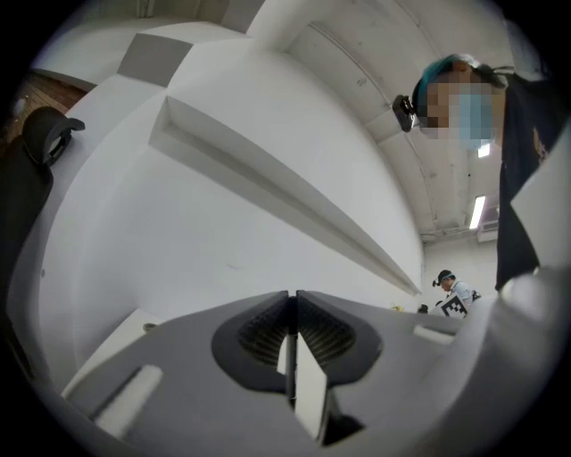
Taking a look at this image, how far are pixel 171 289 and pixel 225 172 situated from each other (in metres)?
0.522

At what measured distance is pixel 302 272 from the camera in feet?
2.252

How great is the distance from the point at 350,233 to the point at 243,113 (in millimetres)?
929

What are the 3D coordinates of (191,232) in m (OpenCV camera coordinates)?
(-0.359, 0.017, 0.446)

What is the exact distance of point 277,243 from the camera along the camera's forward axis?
634 mm

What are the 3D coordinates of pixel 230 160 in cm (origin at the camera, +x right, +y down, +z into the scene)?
(-26.4, -32.1, 57.1)

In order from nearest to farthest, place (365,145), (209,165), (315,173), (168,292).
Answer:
(168,292) → (209,165) → (315,173) → (365,145)

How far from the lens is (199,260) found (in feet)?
1.463

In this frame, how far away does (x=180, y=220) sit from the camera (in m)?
0.430

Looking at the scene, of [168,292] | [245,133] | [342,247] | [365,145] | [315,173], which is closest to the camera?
[168,292]

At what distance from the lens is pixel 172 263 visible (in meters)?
0.390

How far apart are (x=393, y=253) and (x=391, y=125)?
167.8 cm

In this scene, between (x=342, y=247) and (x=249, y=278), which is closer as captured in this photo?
(x=249, y=278)

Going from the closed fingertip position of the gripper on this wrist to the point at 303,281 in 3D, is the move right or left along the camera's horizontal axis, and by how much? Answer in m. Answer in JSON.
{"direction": "right", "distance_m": 0.083}

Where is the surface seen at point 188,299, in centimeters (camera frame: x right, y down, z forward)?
(-35.8, 26.3, 39.5)

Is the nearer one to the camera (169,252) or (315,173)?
(169,252)

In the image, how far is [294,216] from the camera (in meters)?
0.716

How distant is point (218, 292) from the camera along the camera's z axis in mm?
458

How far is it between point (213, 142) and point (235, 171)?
17.3 centimetres

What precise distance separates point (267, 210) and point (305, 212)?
238 mm

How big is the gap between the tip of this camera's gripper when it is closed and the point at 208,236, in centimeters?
48.3

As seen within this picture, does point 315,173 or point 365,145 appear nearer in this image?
point 315,173

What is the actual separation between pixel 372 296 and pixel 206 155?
64.25 inches

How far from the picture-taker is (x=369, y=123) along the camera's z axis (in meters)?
1.386

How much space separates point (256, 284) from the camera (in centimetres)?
54.7

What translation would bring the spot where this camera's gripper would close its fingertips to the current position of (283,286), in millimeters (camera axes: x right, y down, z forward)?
(-24, 230, 502)

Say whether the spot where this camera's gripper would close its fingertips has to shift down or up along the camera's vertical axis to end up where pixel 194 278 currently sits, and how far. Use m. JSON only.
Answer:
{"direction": "down", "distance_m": 0.132}
